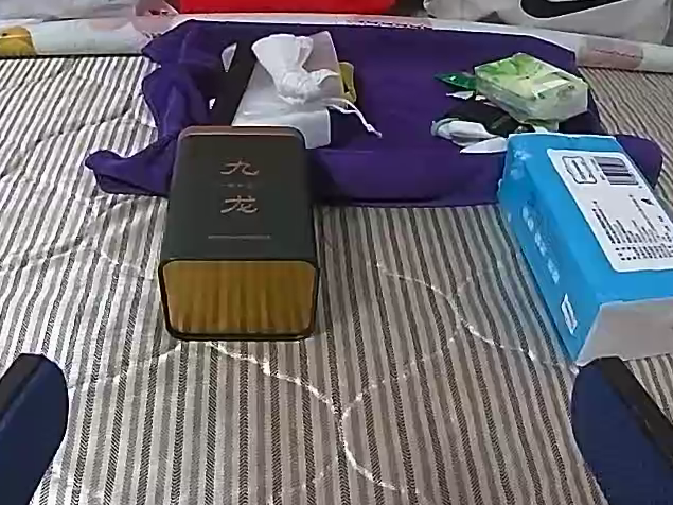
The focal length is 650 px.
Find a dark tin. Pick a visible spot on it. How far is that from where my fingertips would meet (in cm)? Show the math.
Where the fingertips would meet: pixel (318, 354), depth ≈ 13.1 cm
Dark tin: pixel (238, 236), depth ≈ 32.7 cm
Ahead = object depth − fingertip depth = 32.7 − 13.1 = 19.6 cm
Right of the fingertips ≈ -4.0 cm
Down from the fingertips ≈ -0.9 cm
Total distance = √(ahead² + right² + down²) = √(19.6² + (-4.0)² + (-0.9)²) = 20.0 cm
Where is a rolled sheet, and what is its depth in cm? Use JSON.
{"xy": [43, 39], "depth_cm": 57.8}
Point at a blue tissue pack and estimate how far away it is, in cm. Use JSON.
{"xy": [605, 249], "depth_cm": 33.9}
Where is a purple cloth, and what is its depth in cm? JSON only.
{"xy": [393, 155], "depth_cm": 43.8}
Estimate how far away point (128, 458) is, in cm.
29.1
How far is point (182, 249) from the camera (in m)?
0.319
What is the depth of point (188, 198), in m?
0.347
